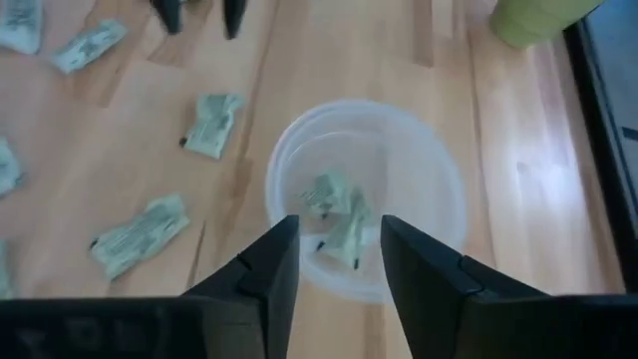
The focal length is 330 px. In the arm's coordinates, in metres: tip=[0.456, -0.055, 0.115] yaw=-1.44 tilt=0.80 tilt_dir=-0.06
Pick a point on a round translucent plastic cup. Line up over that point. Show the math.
Round translucent plastic cup: at (357, 138)
Spot straight below the gripper: (296, 278)
Offset right in the image ≈ 0.026 m
Offset up in the image ≈ 0.076 m
Image right, in the arm's axes = (cos(yaw), sin(yaw)) = (cos(-1.44), sin(-1.44)) = (0.130, -0.991)
Image up, in the arm's axes = (-sin(yaw), cos(yaw)) = (0.991, 0.130)
Move = offset right * image right + offset up * image up = 0.026 * (0.130, -0.991) + 0.076 * (0.991, 0.130) = (0.079, -0.016) m
Target = tip + move = (0.456, -0.055) + (0.079, -0.016) = (0.535, -0.071) m
Length of the move = sqrt(0.079^2 + (-0.016)^2) = 0.081 m
Lined up before moving (within 0.02 m)? 0.081 >= 0.02, so no
